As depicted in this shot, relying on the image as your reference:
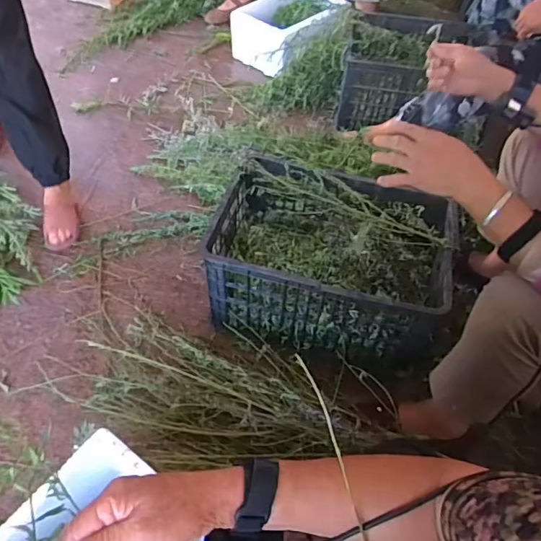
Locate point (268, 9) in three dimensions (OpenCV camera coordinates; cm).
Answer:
(-0.7, -103.5, 195.2)

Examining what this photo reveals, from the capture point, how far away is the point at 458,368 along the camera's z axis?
0.81 m

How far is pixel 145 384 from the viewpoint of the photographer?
39.97 inches

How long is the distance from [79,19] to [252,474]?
2.35 m

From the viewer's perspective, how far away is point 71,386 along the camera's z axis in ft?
3.48

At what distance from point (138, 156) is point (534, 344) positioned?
1273 millimetres

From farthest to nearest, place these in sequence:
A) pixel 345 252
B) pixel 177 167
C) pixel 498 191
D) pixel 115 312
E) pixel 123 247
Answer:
1. pixel 177 167
2. pixel 123 247
3. pixel 115 312
4. pixel 345 252
5. pixel 498 191

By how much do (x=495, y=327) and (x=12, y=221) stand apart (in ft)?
3.88

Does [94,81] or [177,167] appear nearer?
[177,167]

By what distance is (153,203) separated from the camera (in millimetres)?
1449

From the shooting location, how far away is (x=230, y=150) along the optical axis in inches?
61.19

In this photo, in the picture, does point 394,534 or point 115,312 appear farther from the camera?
point 115,312

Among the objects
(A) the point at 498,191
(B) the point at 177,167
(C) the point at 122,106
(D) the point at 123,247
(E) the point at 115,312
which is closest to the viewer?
(A) the point at 498,191

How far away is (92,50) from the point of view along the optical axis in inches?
79.11

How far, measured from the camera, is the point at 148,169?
4.919 ft

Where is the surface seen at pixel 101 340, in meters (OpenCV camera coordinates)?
(-0.396, 0.165, 1.152)

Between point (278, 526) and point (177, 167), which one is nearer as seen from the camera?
point (278, 526)

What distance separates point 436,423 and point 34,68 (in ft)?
3.85

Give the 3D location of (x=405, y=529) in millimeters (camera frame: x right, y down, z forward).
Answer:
(115, 222, 422)

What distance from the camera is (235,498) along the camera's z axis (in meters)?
0.39

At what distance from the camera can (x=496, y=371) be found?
73.2 centimetres

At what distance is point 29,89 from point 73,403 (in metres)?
0.73

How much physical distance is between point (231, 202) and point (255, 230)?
0.478 ft
